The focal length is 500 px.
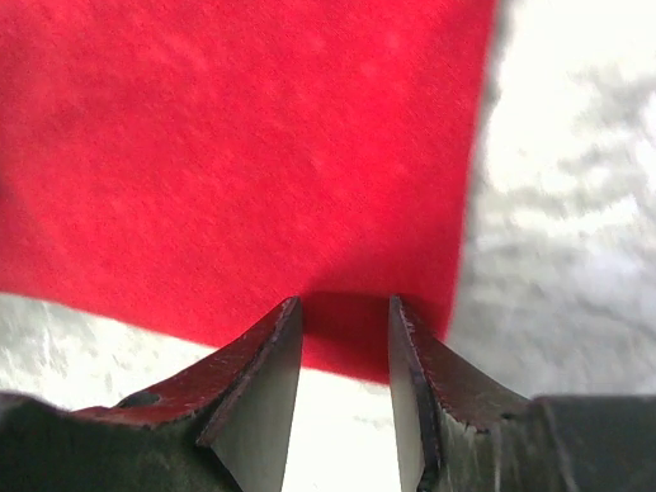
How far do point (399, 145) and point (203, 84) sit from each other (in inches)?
2.50

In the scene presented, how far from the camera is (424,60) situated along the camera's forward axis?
0.123 meters

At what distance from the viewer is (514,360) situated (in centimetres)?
14.4

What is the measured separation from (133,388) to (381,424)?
0.385 feet

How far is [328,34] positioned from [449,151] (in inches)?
1.75

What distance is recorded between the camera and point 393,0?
0.121 meters

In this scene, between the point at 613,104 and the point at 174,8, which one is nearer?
the point at 613,104

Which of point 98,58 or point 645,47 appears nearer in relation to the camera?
point 645,47

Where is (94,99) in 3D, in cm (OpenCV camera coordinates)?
(-7.8, -4.9, 17.2)

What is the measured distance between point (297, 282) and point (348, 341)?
0.026m

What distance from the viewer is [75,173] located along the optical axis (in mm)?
187

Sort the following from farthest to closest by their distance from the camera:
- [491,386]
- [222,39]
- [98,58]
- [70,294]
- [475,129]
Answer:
[70,294] > [98,58] > [222,39] > [475,129] > [491,386]

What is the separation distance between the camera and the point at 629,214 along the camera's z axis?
11.7 centimetres

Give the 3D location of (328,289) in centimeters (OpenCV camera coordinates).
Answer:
(0.0, 1.4, 16.0)

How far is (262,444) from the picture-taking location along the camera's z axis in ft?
0.325

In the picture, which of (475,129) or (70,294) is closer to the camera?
(475,129)

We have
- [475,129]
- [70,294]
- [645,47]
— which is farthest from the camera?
[70,294]

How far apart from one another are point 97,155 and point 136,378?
3.93 inches

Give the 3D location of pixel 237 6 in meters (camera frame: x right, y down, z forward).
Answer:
(-0.025, -0.066, 0.140)

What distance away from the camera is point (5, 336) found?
0.254 m

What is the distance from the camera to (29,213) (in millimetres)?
203

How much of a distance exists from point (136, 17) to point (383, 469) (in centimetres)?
17.4

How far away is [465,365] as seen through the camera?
0.304 feet
